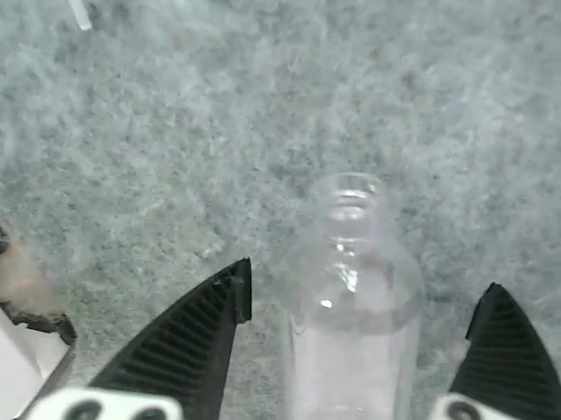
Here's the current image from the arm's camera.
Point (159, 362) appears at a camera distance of 89 mm.
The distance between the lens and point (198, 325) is 102 mm.
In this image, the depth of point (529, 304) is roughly 151 mm.
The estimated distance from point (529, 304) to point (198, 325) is 126 mm.
